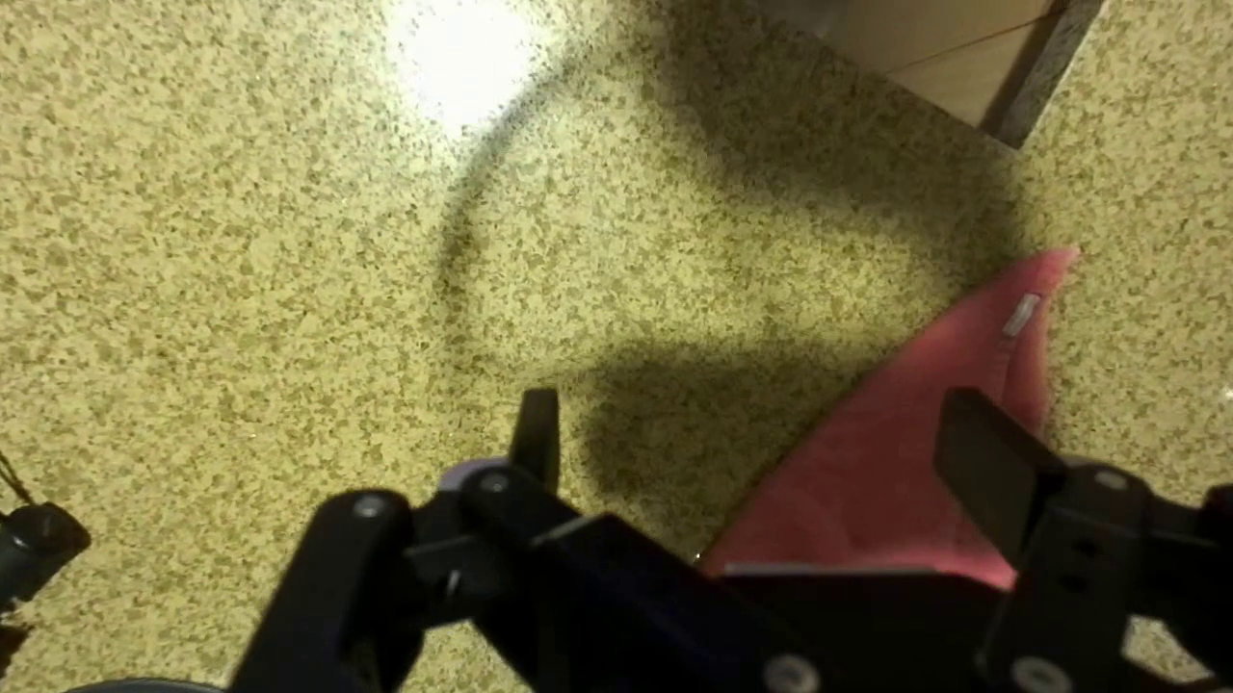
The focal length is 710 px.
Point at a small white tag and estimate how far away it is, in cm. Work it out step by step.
Location: (1021, 316)
Opposite edges: (1007, 336), (1034, 294)
Apparent size = √((1034 - 1007)² + (336 - 294)²) = 50 px
Real size ≈ 3.0 cm
Distance = focal length · real size / apparent size = 710 · 3.0 / 50 = 42.6 cm
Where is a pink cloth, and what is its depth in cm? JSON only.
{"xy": [853, 508], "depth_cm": 46.1}
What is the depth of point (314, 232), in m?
0.406
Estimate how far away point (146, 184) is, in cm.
39.3
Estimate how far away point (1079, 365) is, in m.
0.465
